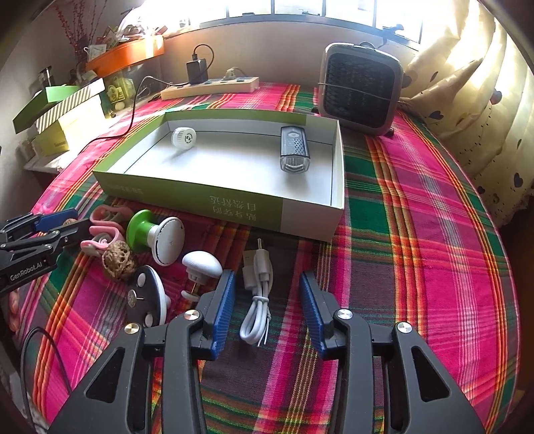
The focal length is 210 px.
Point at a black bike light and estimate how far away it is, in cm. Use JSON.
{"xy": [293, 149], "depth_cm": 17.9}
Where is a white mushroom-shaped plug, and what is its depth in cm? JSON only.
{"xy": [202, 264], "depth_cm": 11.0}
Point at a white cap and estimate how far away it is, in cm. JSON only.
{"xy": [184, 137], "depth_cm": 21.1}
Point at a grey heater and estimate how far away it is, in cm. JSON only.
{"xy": [360, 93], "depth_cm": 21.5}
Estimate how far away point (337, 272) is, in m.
0.130
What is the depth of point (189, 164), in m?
0.207
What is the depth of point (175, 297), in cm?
12.0
